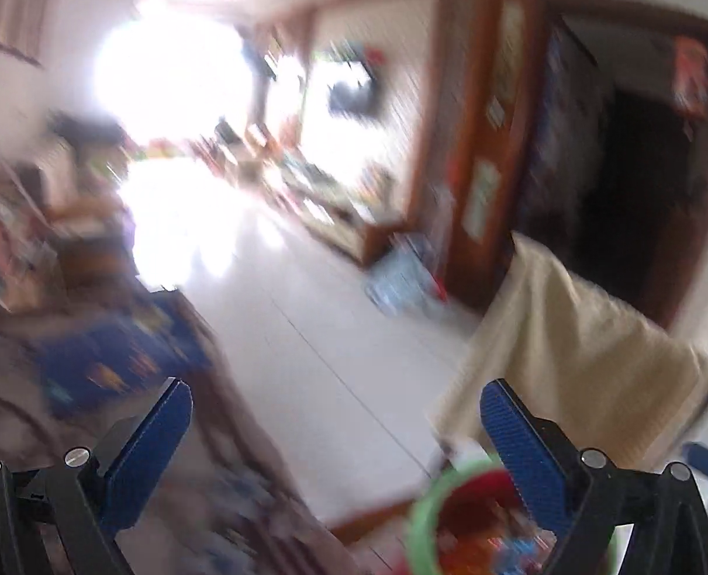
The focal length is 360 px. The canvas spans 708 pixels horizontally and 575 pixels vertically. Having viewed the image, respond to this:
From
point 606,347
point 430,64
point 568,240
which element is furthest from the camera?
point 568,240

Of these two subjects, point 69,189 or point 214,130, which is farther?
point 214,130

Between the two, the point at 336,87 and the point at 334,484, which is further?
the point at 336,87

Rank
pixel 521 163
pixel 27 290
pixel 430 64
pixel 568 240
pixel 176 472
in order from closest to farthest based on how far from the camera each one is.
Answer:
pixel 176 472 < pixel 27 290 < pixel 521 163 < pixel 430 64 < pixel 568 240

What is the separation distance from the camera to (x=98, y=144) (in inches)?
96.17

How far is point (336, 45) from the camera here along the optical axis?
116.14 inches

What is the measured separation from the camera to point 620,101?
2.414m

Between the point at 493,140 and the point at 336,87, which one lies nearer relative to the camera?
the point at 493,140

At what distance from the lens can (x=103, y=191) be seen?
2.379m

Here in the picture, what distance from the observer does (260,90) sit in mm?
4345

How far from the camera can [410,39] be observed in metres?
2.244

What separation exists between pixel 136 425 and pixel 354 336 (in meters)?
1.829

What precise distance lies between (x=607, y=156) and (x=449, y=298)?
232.1cm

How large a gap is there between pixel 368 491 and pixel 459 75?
232.3cm

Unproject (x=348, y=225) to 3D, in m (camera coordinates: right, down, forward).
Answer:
(-0.043, -0.469, 2.692)

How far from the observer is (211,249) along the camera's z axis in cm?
255.8

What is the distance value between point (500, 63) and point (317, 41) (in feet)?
7.534

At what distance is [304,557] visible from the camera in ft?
0.877

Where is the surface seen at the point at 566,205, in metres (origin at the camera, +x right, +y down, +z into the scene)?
(1.797, -0.682, 2.601)

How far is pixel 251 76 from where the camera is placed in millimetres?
4290

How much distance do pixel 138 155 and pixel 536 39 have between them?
16.036 feet

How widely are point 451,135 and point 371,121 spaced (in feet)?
3.024

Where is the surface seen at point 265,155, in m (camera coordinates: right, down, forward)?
(-1.121, -1.682, 4.275)
